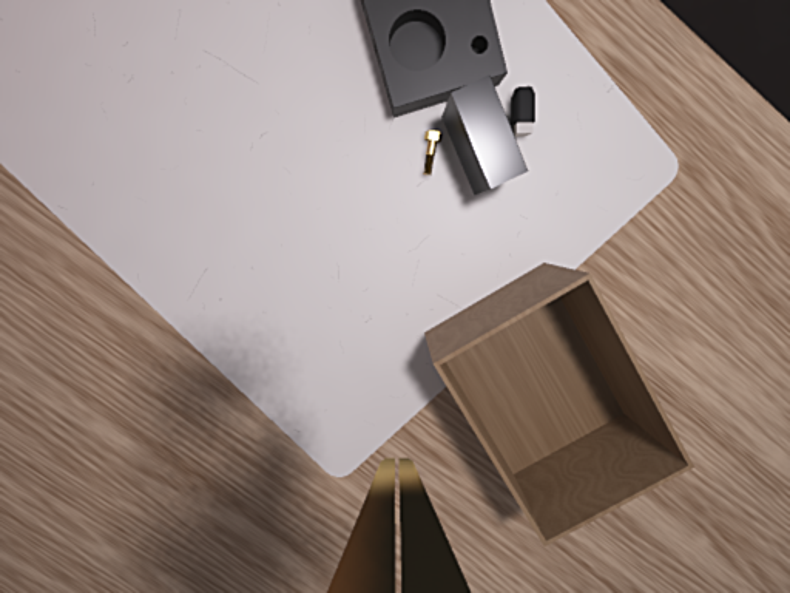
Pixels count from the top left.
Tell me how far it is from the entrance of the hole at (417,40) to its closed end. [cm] 2.0
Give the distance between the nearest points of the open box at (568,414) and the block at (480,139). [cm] 7.8
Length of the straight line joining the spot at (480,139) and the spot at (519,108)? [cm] 7.0
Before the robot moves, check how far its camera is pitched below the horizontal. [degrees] 81
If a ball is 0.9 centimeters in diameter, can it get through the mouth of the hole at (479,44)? yep
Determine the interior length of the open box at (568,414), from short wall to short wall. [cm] 15.5
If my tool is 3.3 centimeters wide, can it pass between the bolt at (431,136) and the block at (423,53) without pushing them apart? nope
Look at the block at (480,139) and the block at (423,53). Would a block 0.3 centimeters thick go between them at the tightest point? yep
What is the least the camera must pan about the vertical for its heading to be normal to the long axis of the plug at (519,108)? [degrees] 88
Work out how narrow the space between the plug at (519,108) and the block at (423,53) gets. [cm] 1.2
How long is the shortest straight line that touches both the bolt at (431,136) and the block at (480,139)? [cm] 0.6
